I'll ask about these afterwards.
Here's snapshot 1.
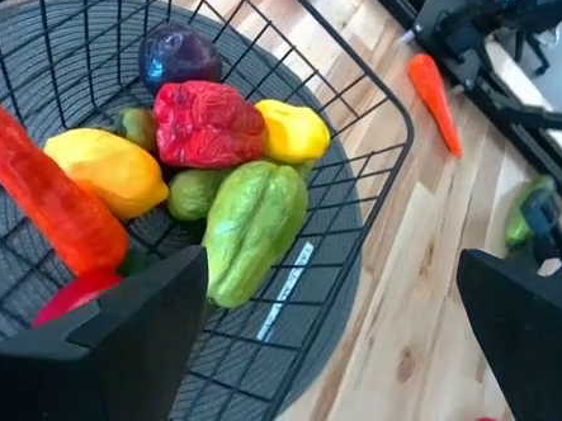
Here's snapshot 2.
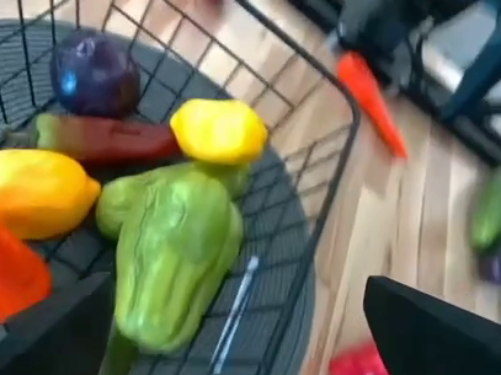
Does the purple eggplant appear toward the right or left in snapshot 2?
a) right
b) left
b
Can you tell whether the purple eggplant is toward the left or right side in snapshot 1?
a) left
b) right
a
